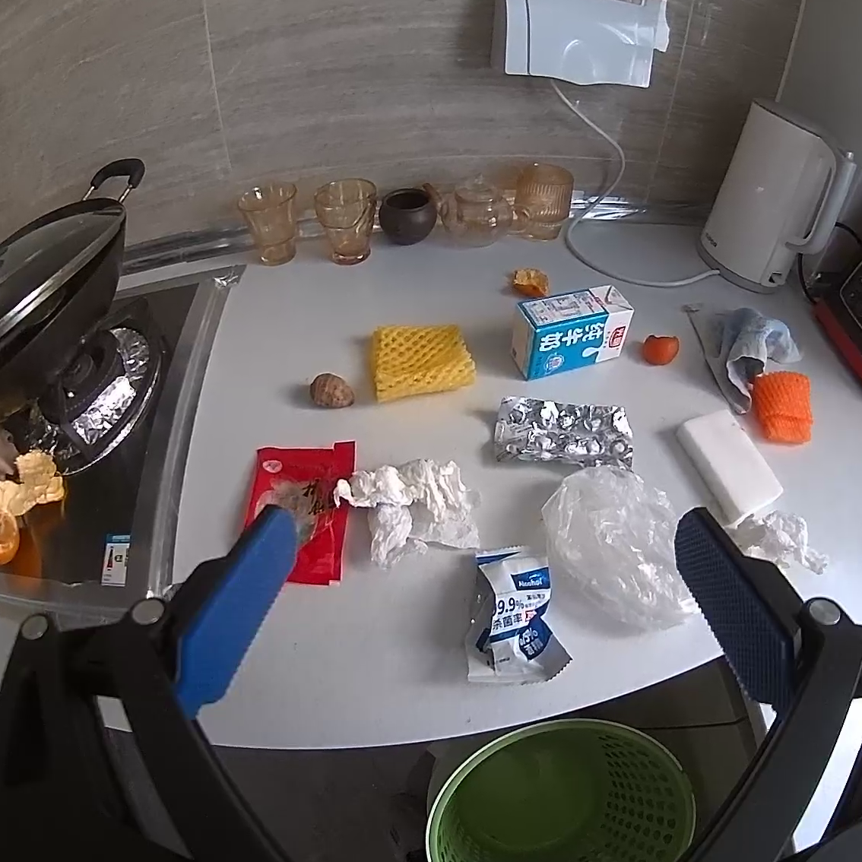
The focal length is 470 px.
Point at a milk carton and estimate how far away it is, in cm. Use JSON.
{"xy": [569, 342], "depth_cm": 41.8}
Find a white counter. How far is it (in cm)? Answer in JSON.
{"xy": [372, 661], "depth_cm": 26.8}
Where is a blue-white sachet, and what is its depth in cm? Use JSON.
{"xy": [511, 608], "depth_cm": 27.2}
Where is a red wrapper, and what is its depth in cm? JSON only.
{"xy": [303, 501], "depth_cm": 33.4}
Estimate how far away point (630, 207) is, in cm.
66.0
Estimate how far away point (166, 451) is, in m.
0.349
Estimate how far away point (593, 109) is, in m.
0.532
